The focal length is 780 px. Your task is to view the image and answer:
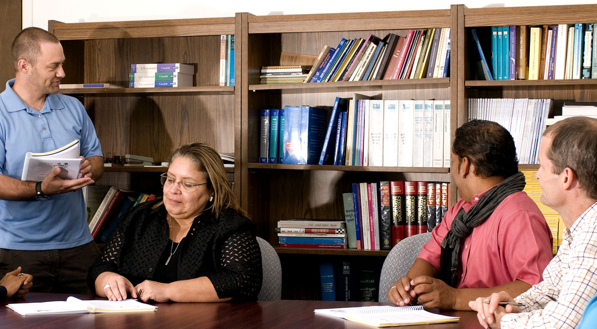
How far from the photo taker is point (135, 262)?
2.65 m

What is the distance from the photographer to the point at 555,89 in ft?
12.4

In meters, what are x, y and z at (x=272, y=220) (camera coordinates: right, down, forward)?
(-0.14, 0.30, 4.16)

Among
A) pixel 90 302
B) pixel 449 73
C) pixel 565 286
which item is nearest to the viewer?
pixel 565 286

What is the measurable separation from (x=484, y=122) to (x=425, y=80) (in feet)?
3.50

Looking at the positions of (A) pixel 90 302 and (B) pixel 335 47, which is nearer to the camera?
(A) pixel 90 302

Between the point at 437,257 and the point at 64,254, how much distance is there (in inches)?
63.4

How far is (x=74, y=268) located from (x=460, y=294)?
182cm

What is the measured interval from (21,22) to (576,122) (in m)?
3.32

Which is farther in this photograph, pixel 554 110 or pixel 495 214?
pixel 554 110

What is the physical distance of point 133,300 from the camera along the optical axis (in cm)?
238

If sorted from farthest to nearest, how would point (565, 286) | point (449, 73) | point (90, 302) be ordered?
point (449, 73) > point (90, 302) > point (565, 286)

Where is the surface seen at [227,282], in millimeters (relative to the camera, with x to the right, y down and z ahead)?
(-222, 365, 2433)

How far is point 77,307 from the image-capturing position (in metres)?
2.22

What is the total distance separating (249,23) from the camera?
3796mm

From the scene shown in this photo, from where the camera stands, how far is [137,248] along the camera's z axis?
268 centimetres

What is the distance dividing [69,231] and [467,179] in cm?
175

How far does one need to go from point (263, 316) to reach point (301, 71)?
1.96m

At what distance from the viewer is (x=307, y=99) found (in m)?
4.08

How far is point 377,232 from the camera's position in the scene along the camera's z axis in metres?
3.85

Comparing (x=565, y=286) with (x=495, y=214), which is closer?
(x=565, y=286)

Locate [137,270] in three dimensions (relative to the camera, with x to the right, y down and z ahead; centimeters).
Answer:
(-54, 36, 263)

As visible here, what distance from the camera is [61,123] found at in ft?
11.3
